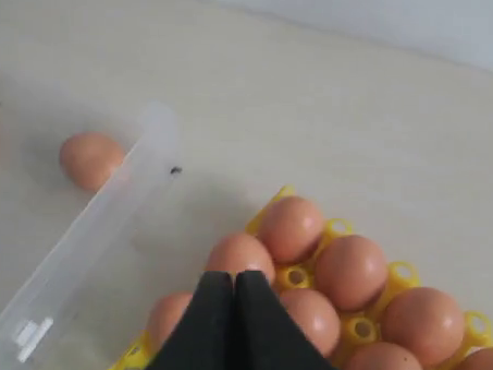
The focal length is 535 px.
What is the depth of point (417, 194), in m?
0.419
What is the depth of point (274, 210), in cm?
33.9
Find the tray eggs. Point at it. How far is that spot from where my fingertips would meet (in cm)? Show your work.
Where the fingertips would meet: at (232, 314), depth ~ 12.0 cm
Tray eggs: at (349, 269), depth ~ 30.9 cm
Forward = object depth - fingertip depth = 30.9 - 12.0 = 18.9 cm
Right of the fingertips ~ 7.0 cm
Down from the fingertips ~ 2.7 cm
Distance = sqrt(forward**2 + right**2 + down**2) = sqrt(18.9**2 + 7.0**2 + 2.7**2) = 20.3 cm
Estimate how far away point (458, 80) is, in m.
0.483
